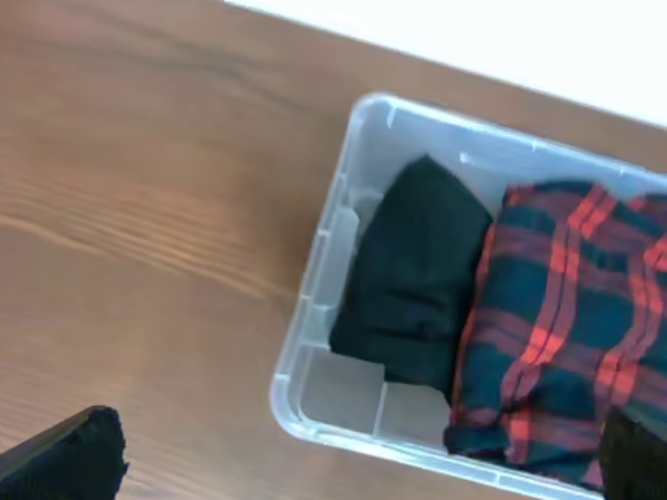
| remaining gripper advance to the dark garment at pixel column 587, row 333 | 25.4cm |
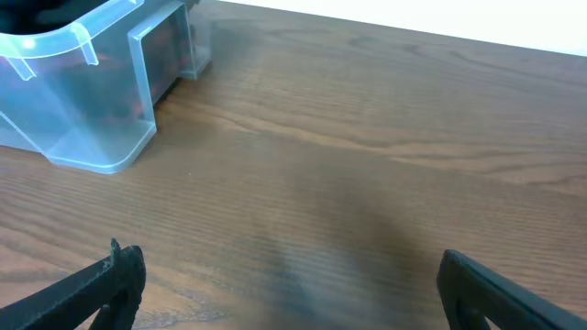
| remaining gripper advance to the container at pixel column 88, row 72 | 14.6cm |
